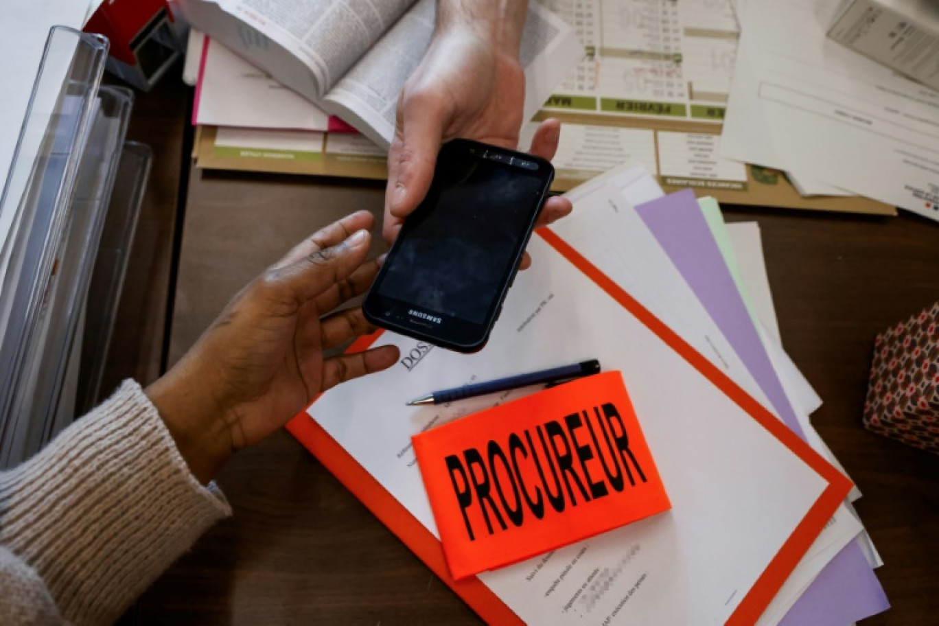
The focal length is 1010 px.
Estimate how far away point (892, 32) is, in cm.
85.1
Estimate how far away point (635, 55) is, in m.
0.874
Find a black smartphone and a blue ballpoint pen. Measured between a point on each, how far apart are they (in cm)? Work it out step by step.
Black smartphone: at (460, 246), depth ≈ 69.7 cm
Blue ballpoint pen: at (511, 383), depth ≈ 72.6 cm
Difference in the image plane ≈ 10.3 cm
Depth difference = 72.6 - 69.7 = 2.9 cm
Total distance = √(difference in the image plane² + depth difference²) = √(10.3² + 2.9²) = 10.7 cm
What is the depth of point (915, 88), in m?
0.877
